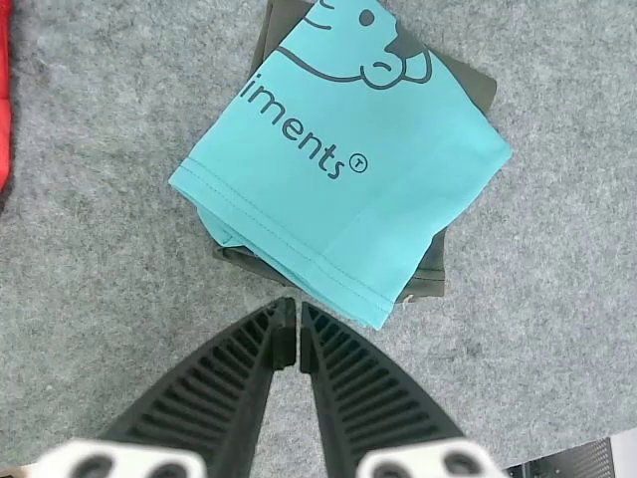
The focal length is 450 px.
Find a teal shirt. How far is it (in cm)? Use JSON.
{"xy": [348, 169], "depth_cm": 26.6}
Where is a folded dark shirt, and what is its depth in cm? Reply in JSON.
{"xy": [433, 270], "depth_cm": 30.0}
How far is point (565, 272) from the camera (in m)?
0.358
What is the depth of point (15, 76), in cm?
25.0
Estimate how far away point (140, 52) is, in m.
0.266
